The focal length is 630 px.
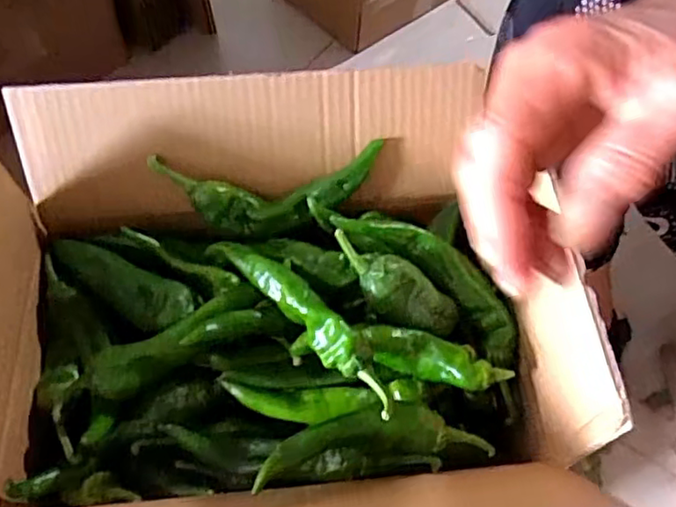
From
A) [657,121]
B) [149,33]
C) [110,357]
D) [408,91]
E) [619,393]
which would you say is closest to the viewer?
[657,121]

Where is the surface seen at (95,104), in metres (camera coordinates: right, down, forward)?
(-0.144, -0.089, 0.367)

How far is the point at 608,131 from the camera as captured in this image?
21.4cm

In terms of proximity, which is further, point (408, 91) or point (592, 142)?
point (408, 91)

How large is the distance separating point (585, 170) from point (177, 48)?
897 mm

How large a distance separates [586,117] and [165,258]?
0.265 metres

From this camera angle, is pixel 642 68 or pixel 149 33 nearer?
pixel 642 68

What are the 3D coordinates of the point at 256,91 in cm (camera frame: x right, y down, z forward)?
(-4.9, -9.7, 37.3)

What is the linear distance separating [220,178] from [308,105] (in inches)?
2.95

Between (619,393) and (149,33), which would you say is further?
(149,33)

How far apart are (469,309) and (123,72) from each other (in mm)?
782

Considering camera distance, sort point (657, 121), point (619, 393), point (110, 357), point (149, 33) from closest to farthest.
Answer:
point (657, 121), point (619, 393), point (110, 357), point (149, 33)

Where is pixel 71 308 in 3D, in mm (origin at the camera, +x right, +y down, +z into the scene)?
(-160, 33, 377)

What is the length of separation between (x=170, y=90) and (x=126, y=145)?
4.6 centimetres

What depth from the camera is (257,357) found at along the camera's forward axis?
1.183 ft

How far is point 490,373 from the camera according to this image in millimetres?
336

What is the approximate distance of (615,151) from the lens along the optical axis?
20.8 cm

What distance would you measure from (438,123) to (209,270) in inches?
6.84

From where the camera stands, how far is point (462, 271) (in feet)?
1.242

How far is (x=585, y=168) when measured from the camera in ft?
0.699

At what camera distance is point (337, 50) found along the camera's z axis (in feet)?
3.284

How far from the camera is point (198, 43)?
100.5 centimetres

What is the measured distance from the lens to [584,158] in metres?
0.215
